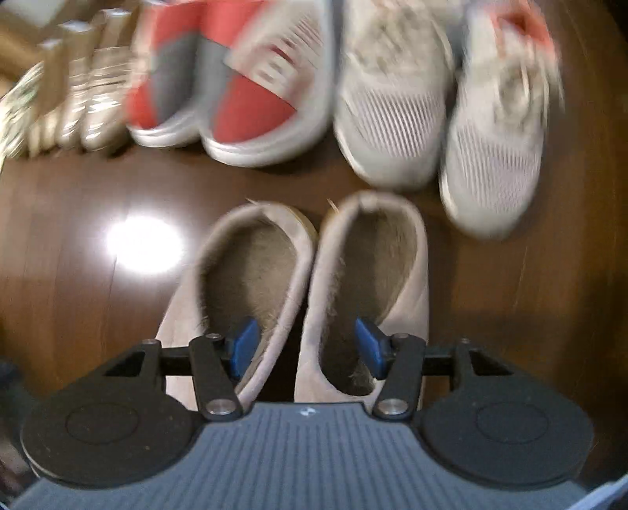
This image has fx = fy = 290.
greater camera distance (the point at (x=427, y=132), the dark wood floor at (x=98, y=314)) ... The dark wood floor at (x=98, y=314).
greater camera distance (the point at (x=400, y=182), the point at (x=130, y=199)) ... The point at (x=130, y=199).
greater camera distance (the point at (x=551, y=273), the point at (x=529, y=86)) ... The point at (x=551, y=273).
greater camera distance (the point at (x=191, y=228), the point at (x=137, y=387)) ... The point at (x=191, y=228).
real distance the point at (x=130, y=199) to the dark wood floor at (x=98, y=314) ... 14.3 cm.
